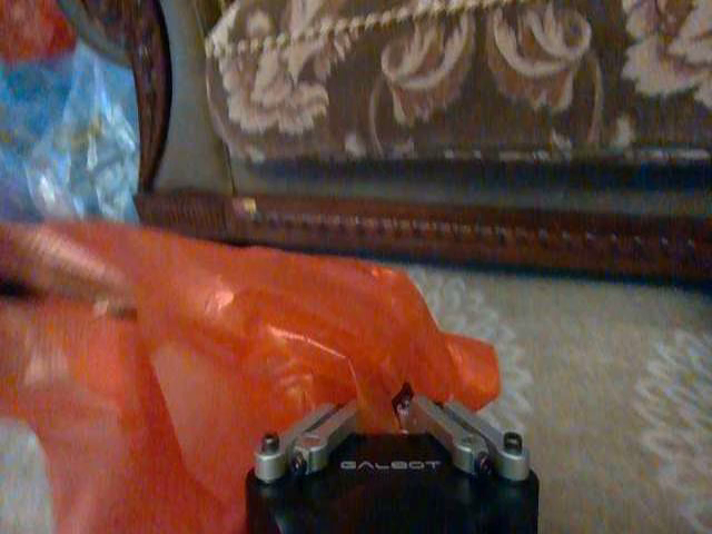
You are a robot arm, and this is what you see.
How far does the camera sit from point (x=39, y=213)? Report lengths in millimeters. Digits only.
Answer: 826
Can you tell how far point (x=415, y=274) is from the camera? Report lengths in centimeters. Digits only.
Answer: 84.5
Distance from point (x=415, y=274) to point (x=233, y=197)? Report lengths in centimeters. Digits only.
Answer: 43.4
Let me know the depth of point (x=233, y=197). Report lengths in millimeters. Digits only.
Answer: 800
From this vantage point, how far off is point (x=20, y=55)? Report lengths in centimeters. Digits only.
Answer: 96.4
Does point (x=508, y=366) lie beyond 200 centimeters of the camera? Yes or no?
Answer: no
